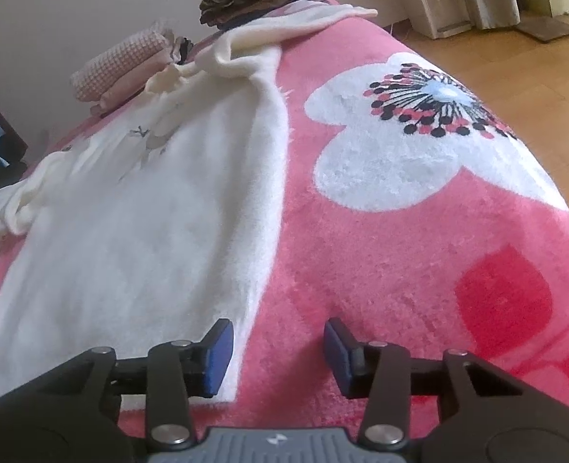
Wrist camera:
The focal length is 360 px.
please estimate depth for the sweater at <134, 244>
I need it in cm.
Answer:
29.7
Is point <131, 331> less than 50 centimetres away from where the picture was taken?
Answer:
Yes
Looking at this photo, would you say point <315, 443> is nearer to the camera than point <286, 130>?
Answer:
Yes
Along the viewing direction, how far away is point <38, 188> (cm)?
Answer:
58.1
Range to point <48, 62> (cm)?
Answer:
158.3
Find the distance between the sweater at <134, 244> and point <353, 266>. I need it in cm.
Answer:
20.1
